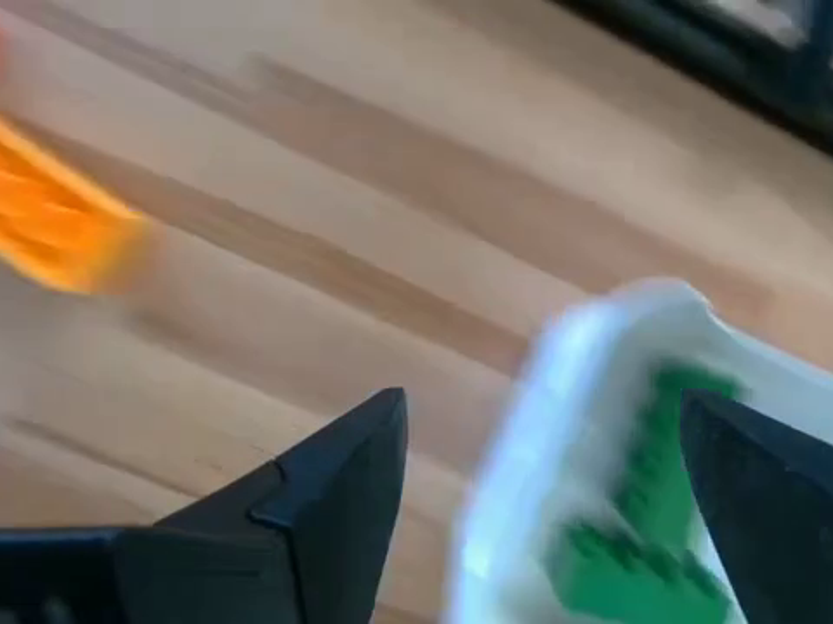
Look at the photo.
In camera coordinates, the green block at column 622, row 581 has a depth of 209 mm.
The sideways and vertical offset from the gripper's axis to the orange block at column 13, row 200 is 167 mm to the left and 27 mm up.
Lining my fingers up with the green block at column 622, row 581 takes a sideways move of 36 mm to the right.
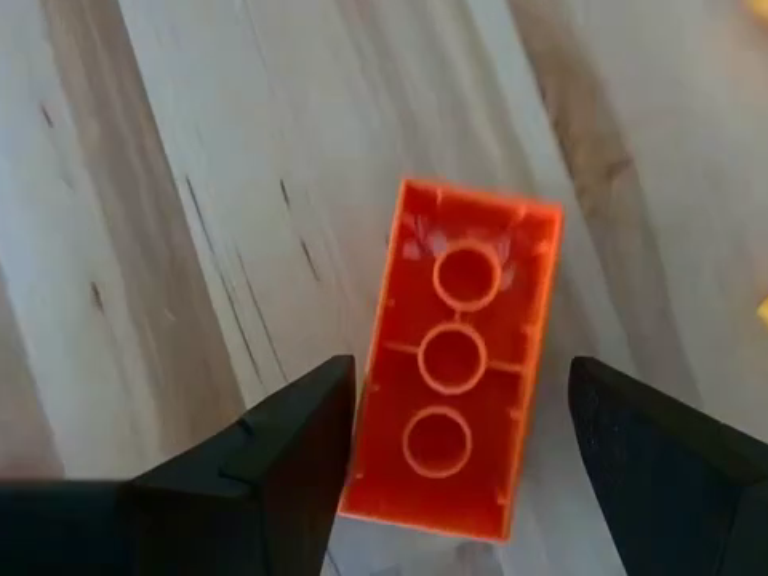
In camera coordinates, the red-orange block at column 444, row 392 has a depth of 94 mm.
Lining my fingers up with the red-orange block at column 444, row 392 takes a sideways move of 6 mm to the left.
